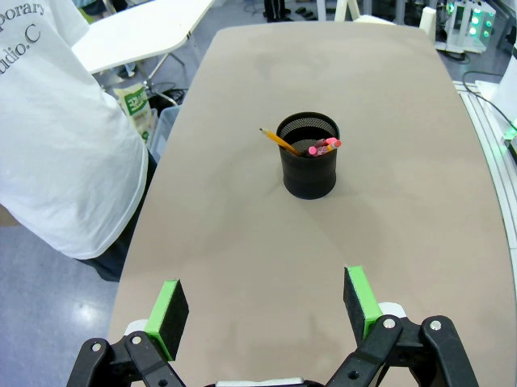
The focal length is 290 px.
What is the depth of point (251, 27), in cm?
74.1
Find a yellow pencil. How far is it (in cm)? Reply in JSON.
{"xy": [273, 136], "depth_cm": 36.0}
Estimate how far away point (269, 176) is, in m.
0.466
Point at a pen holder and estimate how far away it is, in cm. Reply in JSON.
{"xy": [309, 176], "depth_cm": 38.7}
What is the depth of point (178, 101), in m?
2.043
